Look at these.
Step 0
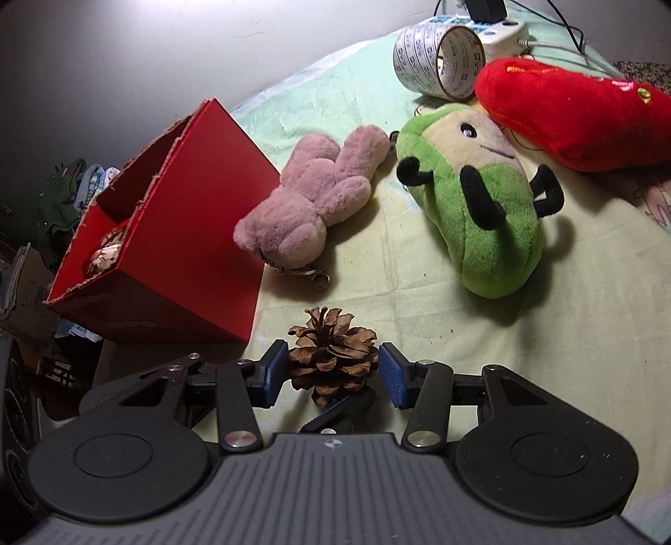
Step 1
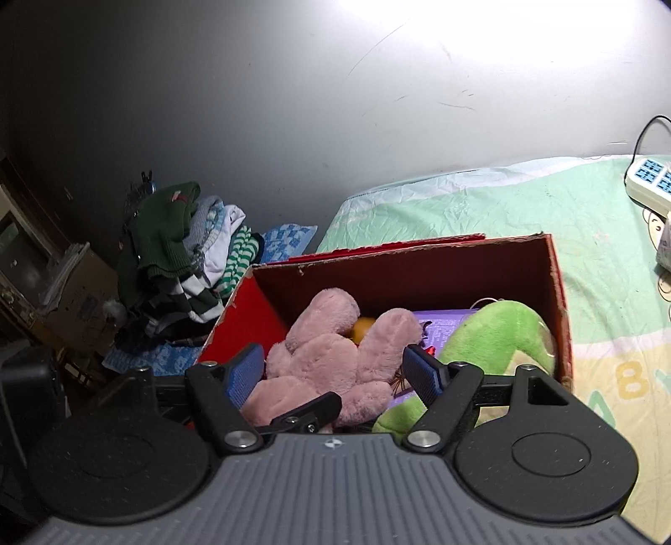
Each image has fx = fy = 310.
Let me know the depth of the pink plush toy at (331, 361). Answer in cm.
about 20.6 cm
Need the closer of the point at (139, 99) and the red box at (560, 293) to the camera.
the red box at (560, 293)
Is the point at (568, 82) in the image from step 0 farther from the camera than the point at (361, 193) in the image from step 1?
nope
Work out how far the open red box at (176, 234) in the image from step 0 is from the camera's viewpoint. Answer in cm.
about 19.8 cm
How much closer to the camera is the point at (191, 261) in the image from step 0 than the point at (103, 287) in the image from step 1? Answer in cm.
75.9 cm
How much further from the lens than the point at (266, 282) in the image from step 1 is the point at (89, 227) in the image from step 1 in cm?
about 97.8 cm
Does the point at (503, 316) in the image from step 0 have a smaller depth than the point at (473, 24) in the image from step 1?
yep
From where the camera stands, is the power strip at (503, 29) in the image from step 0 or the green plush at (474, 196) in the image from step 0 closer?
the green plush
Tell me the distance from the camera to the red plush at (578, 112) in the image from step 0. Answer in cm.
about 12.7 cm
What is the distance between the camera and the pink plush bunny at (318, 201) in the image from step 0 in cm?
about 23.8 cm
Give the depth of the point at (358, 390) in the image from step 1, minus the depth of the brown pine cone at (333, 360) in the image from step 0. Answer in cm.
4.8 cm
